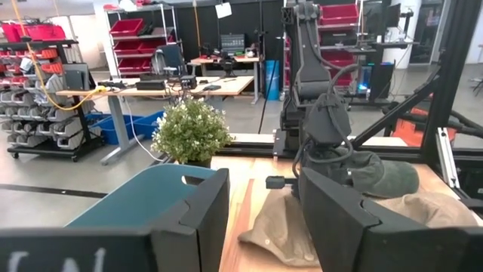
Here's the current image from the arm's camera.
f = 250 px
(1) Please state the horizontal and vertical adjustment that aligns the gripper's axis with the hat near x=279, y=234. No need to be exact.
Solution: right: 0.06 meters and down: 0.27 meters
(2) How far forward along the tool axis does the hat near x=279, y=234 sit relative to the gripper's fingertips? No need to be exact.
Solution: 0.28 meters
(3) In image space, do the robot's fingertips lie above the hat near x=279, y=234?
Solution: yes
